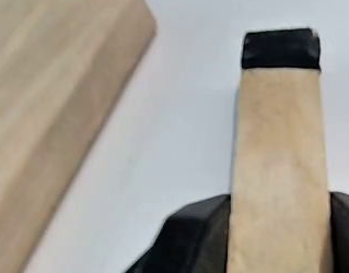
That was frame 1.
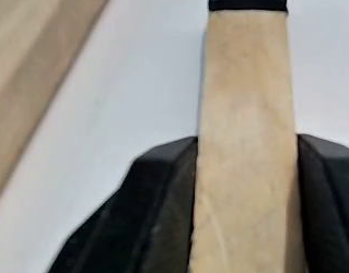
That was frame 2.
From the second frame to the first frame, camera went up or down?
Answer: up
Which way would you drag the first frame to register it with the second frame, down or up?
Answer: up
